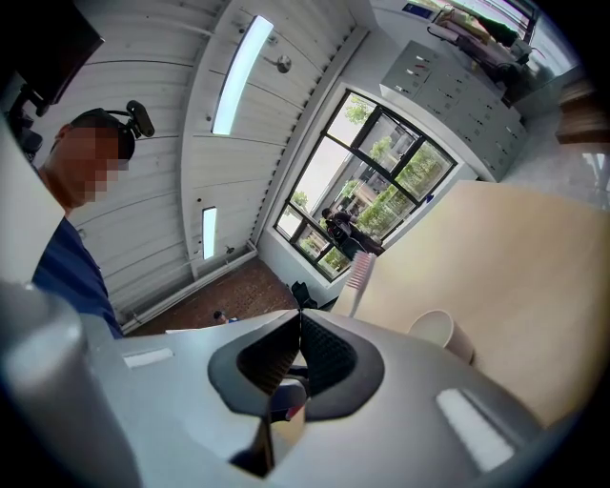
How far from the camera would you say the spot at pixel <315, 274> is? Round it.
Roughly 338 centimetres from the viewpoint.
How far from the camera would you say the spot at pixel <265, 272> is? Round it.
Roughly 394 centimetres from the viewpoint.
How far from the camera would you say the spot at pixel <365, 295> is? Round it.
Roughly 62 centimetres from the viewpoint.
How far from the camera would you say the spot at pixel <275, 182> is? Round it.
Roughly 275 centimetres from the viewpoint.
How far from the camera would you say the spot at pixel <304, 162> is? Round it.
Roughly 263 centimetres from the viewpoint.
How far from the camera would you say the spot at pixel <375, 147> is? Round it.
Roughly 197 centimetres from the viewpoint.
